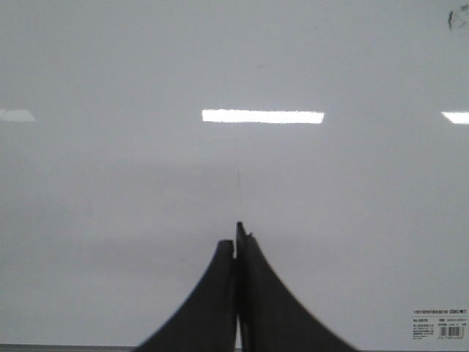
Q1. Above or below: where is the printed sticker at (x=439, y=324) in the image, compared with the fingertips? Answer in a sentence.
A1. In the image, the printed sticker at (x=439, y=324) is below the fingertips.

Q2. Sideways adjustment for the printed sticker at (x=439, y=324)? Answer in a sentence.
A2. To line the gripper up with the printed sticker at (x=439, y=324), it needs to move 184mm to the right.

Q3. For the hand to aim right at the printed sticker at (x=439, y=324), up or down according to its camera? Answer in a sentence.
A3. From the wrist cam's viewpoint, getting the tool on the printed sticker at (x=439, y=324) means going down.

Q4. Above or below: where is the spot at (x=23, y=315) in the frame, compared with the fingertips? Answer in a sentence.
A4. In the frame, the spot at (x=23, y=315) is below the fingertips.

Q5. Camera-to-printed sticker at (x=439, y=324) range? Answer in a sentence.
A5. The photo places the printed sticker at (x=439, y=324) at a depth of 331mm.

